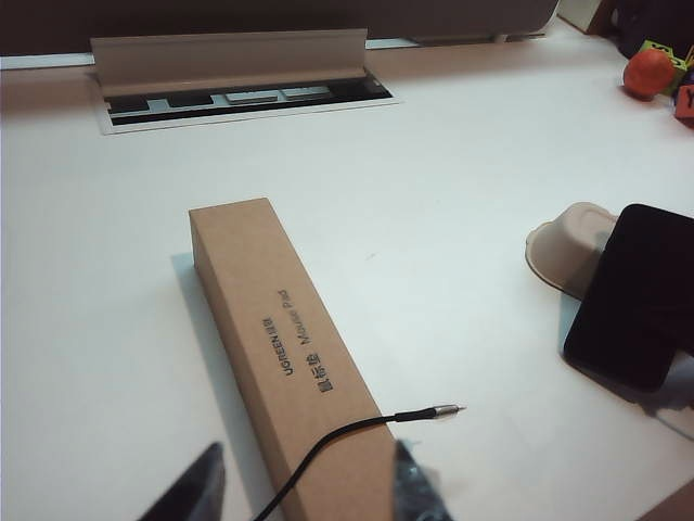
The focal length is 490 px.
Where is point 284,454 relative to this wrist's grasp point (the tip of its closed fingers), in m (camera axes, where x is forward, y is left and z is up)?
(0.186, 0.031, -0.071)

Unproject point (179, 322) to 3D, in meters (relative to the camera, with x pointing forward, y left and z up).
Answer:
(0.404, 0.145, -0.050)

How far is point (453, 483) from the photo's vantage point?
0.354 m

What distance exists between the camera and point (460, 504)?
34.5 cm

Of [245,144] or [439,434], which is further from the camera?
[245,144]

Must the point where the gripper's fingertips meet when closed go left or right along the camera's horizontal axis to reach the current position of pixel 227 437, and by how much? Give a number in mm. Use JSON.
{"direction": "left", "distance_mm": 82}

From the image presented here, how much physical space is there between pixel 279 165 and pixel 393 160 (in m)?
0.145

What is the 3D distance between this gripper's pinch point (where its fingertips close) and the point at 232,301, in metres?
0.263

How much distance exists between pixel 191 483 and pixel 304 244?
413mm

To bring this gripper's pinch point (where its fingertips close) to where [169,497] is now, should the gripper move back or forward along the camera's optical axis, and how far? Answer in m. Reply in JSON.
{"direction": "back", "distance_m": 0.017}

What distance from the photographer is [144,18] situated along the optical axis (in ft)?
2.024

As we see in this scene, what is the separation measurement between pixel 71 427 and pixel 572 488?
35.9cm

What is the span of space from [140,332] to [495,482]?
0.962 ft

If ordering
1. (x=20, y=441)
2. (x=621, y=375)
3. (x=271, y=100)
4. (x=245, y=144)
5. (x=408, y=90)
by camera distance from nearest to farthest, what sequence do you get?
(x=20, y=441) → (x=621, y=375) → (x=245, y=144) → (x=271, y=100) → (x=408, y=90)

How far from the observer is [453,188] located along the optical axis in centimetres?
60.1

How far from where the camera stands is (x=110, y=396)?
354 millimetres

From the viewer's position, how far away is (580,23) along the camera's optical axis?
106.7cm

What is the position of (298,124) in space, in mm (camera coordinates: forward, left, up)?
(636, 74, 178)

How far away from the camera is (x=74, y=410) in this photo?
343mm

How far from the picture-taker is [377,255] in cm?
49.8

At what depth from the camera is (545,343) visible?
1.502 feet

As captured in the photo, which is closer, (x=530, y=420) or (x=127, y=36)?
(x=530, y=420)

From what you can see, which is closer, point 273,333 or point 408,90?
point 273,333

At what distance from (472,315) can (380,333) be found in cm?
9.5

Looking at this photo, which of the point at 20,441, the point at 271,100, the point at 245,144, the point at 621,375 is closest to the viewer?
the point at 20,441

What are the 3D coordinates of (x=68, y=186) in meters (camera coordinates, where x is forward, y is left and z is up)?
(0.489, 0.284, 0.075)

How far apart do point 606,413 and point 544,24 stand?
80.7 cm
